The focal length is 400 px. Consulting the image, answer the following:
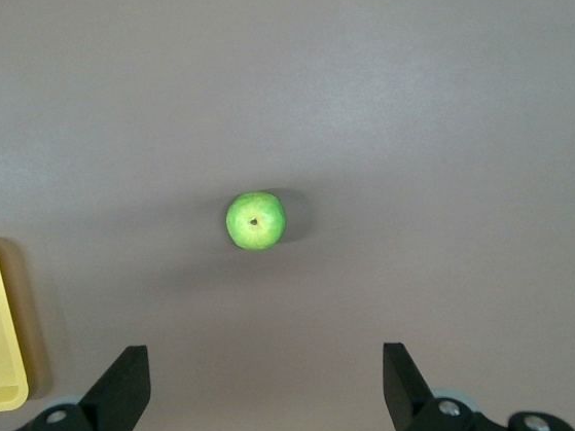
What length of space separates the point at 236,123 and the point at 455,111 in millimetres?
298

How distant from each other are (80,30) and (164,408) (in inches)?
22.54

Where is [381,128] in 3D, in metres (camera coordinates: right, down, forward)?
(0.128, -0.119, 0.539)

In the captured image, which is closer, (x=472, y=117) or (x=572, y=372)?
(x=472, y=117)

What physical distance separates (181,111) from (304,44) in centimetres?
19.1

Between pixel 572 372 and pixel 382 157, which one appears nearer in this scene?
pixel 382 157

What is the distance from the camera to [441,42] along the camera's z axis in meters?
0.515

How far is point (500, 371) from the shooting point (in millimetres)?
592

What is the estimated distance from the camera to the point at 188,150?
0.558 metres

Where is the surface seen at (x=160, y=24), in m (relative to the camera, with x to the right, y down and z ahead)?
(-0.171, -0.258, 0.529)

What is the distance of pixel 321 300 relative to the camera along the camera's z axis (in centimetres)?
58.8

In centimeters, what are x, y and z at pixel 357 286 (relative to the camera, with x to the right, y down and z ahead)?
(10.2, 10.3, 58.1)

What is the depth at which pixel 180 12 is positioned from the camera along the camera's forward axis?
526 millimetres

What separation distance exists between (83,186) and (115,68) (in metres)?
0.174

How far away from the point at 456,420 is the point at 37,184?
63.4 centimetres

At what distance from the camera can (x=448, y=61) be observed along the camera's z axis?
1.699 feet

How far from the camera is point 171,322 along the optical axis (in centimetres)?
60.6

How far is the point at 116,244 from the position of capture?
58.8cm

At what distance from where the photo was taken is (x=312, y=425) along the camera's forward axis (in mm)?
624

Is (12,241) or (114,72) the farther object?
(12,241)

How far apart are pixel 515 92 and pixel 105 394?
0.582 meters
